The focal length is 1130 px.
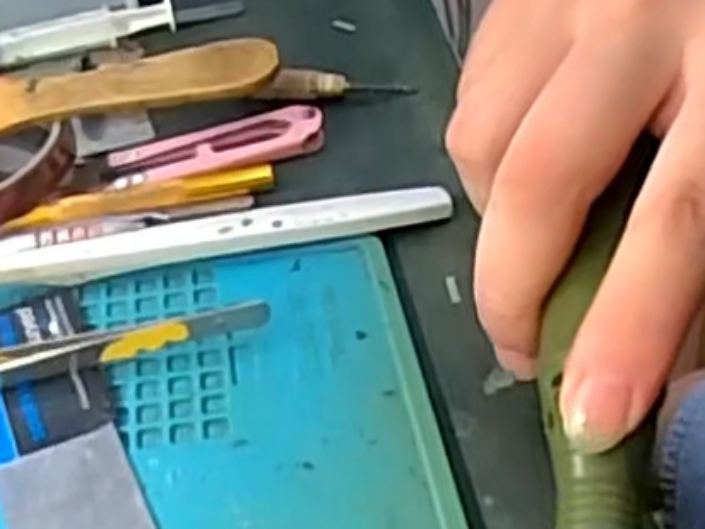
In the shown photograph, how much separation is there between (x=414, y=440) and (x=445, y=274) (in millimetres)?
62

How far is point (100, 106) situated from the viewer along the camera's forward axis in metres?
0.347

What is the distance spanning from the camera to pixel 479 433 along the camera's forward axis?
0.872 ft

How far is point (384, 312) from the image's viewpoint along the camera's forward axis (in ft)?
0.965

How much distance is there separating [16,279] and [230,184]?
7.2 centimetres

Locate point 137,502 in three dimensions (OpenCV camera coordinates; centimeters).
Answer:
(-4.8, 5.3, 25.0)

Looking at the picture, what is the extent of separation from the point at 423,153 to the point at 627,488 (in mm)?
160

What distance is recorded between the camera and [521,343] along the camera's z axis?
25.1cm

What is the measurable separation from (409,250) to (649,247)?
10.6 centimetres

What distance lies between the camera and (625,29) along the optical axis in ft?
0.776

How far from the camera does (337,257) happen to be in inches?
12.30

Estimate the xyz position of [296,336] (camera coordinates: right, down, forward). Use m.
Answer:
(-0.015, 0.018, 0.290)

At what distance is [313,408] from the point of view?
271 millimetres

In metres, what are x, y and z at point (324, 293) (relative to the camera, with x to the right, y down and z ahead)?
(-0.008, 0.007, 0.301)

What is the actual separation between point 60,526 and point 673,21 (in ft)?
0.551

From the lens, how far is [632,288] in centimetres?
21.7

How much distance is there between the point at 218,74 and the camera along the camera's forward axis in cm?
35.2
